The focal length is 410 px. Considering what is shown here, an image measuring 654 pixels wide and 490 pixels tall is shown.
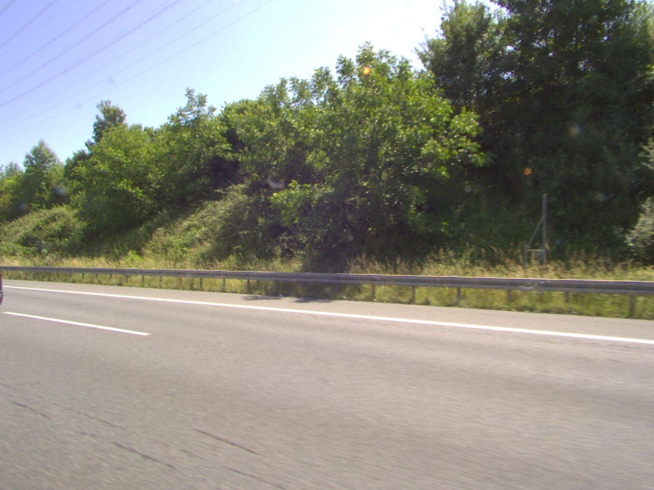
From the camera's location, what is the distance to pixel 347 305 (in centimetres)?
1176

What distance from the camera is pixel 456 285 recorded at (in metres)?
11.9

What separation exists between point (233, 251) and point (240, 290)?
5.26 metres

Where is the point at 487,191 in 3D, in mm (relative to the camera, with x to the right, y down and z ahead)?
(7370, -2346, 19113)

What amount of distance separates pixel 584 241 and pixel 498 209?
3518 mm

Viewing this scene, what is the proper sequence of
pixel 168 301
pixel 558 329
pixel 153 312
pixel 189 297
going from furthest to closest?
pixel 189 297
pixel 168 301
pixel 153 312
pixel 558 329

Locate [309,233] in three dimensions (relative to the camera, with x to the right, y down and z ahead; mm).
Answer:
(-880, -561, 20313)

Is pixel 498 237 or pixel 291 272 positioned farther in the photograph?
pixel 291 272

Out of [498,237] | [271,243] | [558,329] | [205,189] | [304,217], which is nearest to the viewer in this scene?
[558,329]

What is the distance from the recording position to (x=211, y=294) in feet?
49.4

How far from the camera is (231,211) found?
975 inches

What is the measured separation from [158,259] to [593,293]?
67.9 feet

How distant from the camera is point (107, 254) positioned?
25.9m

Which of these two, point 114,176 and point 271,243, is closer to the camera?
point 271,243

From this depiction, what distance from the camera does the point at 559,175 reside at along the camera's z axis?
50.2 ft

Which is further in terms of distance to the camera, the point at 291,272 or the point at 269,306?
the point at 291,272

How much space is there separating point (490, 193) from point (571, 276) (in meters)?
8.12

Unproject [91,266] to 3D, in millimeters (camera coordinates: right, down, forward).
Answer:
(-13013, 1115, 22135)

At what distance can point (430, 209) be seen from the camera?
19.0 meters

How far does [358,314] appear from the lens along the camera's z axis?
10012 mm

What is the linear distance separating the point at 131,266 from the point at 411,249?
14.1 m

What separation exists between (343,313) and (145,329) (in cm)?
460

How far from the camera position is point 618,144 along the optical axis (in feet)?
48.1
